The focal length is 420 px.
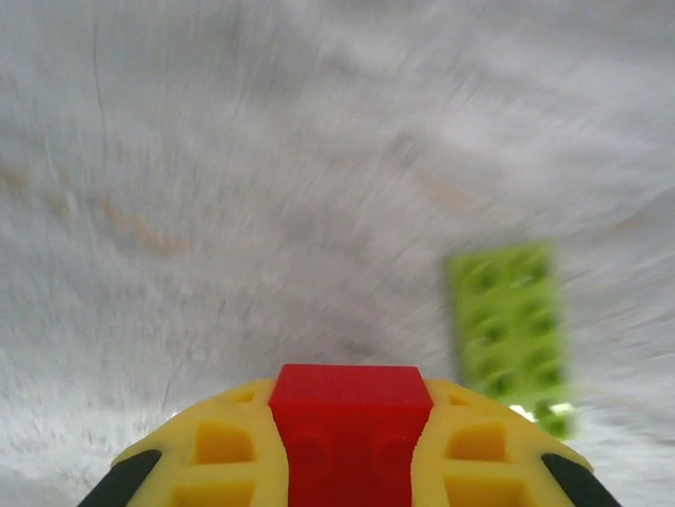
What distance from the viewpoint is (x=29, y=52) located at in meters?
0.126

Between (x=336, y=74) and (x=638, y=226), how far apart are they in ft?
0.365

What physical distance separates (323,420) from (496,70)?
0.389 ft

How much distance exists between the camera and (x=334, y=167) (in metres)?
0.131

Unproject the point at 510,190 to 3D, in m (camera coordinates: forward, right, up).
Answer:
(0.134, 0.055, 0.021)

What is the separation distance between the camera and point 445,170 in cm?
13.3

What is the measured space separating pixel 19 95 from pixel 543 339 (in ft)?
0.585

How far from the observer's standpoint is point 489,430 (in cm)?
6.9

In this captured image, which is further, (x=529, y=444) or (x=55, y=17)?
(x=55, y=17)

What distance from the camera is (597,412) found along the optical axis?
5.46 inches

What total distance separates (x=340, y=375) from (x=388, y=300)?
0.051 meters

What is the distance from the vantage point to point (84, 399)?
13.1 centimetres

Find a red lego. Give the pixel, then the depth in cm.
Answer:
[348, 401], 7.5 cm

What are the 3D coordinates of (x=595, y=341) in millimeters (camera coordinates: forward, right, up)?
(137, 85, -29)

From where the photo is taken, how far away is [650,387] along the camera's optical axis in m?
0.139

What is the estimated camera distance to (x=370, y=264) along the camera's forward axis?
0.437 ft

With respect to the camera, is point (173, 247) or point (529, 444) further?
point (173, 247)
